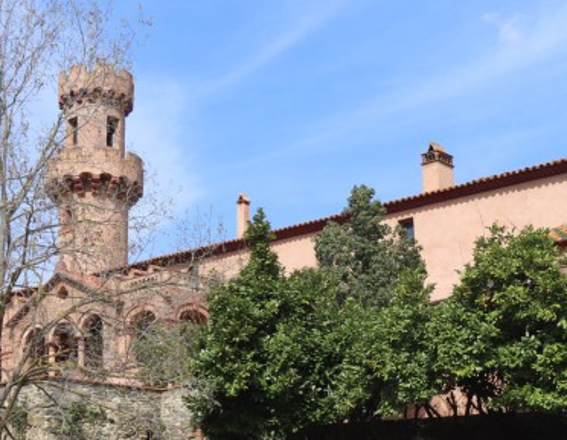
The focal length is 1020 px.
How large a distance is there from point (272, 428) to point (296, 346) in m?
2.02

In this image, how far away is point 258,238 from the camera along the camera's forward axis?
26212 mm

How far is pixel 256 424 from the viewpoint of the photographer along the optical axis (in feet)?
77.8

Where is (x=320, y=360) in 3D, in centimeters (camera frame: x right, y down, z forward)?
(87, 328, 2378)

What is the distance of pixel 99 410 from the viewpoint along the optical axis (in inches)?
1006

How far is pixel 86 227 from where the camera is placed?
20.7 m

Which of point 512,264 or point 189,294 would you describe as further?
point 189,294

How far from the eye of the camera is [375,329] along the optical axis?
2281 cm

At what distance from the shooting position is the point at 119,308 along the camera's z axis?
2161 centimetres

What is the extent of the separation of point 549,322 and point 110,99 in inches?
821

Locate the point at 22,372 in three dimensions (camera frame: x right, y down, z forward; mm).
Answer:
(-4973, 2913, 19591)

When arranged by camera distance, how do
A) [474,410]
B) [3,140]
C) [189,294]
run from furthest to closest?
[189,294]
[474,410]
[3,140]

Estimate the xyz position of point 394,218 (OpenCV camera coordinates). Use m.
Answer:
(3.67, -0.04, 33.96)

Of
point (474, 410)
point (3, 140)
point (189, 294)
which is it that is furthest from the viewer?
point (189, 294)

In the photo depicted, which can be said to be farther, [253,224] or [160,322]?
[253,224]

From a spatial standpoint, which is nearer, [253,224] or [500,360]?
[500,360]

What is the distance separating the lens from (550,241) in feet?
70.7

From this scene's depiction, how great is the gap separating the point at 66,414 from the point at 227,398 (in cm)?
378

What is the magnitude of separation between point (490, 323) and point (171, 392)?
9.95 metres

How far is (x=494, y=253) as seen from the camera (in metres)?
21.3

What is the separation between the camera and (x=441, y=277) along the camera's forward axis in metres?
32.0

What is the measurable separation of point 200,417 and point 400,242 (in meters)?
8.57

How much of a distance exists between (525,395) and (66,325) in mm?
9979
